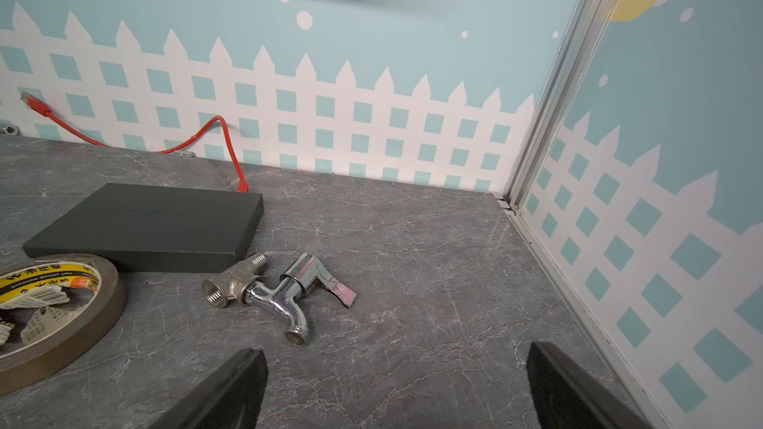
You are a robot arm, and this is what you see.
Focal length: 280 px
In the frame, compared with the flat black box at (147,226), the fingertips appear lower.
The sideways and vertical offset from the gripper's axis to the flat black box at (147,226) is 245 mm left and 50 mm down.
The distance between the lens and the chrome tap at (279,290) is 245 mm.
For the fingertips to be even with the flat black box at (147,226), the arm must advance 173 mm.
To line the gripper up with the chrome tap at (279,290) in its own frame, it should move 103 mm left and 82 mm down.
